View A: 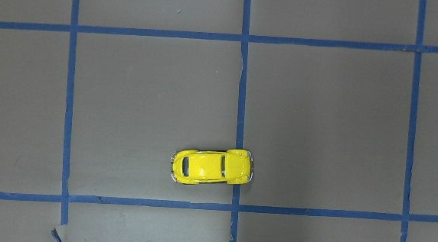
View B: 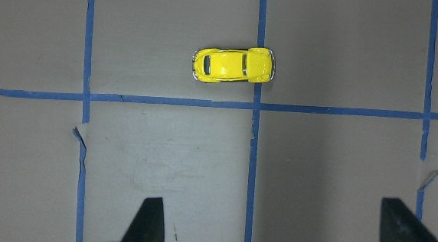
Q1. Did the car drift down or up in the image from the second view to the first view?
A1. Down

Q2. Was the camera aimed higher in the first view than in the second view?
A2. Yes

